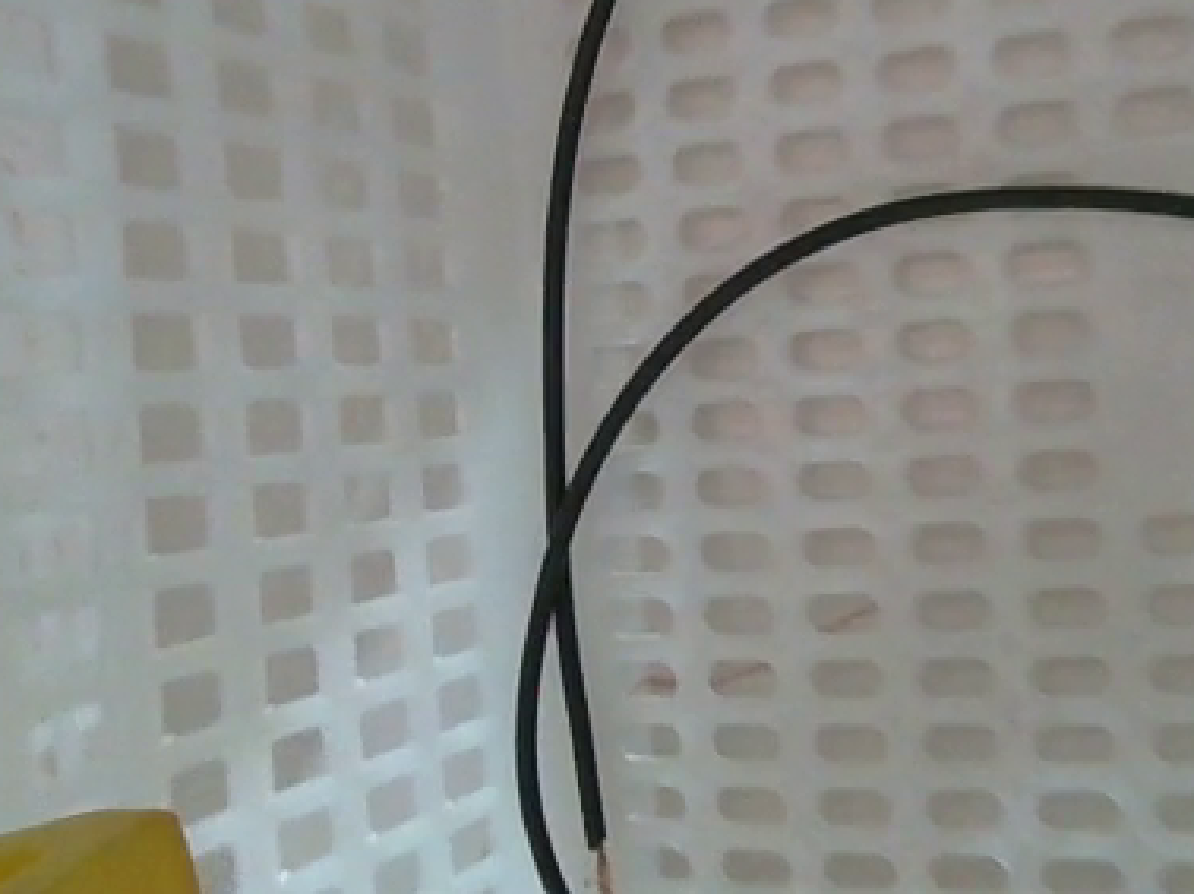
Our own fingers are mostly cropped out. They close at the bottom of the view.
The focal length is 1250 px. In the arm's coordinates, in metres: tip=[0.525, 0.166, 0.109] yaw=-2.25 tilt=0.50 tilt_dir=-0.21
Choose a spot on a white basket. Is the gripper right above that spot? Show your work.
White basket: at (1034, 702)
Going straight down, the gripper lands at: (940, 657)
Offset right in the picture ≈ 0.012 m
Offset up in the picture ≈ -0.006 m
Picture right, in the arm's axes = (cos(yaw), sin(yaw)) = (cos(-2.25), sin(-2.25)) = (-0.628, -0.778)
Picture up, in the arm's axes = (-sin(yaw), cos(yaw)) = (0.778, -0.628)
Move = offset right * picture right + offset up * picture up = 0.012 * (-0.628, -0.778) + (-0.006) * (0.778, -0.628) = (-0.012, -0.006) m
New position = tip + move = (0.525, 0.166) + (-0.012, -0.006) = (0.513, 0.160) m
Length of the move = sqrt((-0.012)^2 + (-0.006)^2) = 0.013 m
Lined up (within 0.02 m)? 0.013 < 0.02, so yes
